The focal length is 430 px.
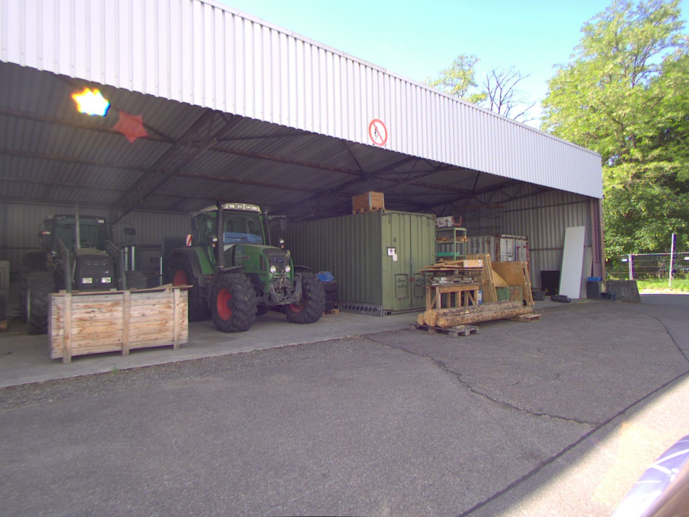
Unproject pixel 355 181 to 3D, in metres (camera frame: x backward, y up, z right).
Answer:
(-17.51, 3.05, 0.41)

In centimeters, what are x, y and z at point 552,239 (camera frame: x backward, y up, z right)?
(-1923, 81, 908)

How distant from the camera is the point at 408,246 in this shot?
12.7 metres

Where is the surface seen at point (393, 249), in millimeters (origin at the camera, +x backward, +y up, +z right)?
(-12255, 240, 1373)

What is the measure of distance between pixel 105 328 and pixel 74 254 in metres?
3.55

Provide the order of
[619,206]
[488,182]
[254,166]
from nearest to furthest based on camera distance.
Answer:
[254,166] < [488,182] < [619,206]

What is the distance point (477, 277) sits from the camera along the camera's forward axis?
1215 centimetres

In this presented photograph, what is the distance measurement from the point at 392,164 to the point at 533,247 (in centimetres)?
822

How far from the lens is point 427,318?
895cm

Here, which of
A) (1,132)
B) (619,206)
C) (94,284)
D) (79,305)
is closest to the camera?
(79,305)

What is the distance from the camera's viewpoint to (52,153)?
12.4 m

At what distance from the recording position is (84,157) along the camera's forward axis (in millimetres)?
13004

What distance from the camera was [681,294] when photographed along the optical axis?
19.3 meters

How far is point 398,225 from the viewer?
12.5 m

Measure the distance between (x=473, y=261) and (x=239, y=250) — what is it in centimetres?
629

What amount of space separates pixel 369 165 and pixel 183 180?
7219 millimetres

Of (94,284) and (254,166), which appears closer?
(94,284)

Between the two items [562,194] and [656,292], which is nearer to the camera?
[562,194]

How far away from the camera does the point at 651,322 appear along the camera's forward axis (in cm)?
1028

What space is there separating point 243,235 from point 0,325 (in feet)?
18.6

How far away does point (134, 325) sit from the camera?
22.0ft

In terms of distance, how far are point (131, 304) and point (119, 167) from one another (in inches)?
367

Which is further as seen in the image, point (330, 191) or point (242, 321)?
point (330, 191)
